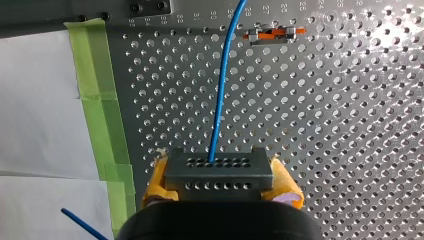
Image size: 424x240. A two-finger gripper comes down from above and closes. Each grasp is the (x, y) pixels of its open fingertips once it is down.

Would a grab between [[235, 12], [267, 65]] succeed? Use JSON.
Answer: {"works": true}

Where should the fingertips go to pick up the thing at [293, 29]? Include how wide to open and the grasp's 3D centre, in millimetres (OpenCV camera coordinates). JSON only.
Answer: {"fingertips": [[266, 54], [267, 13]], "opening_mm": 29, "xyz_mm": [40, -70, 224]}

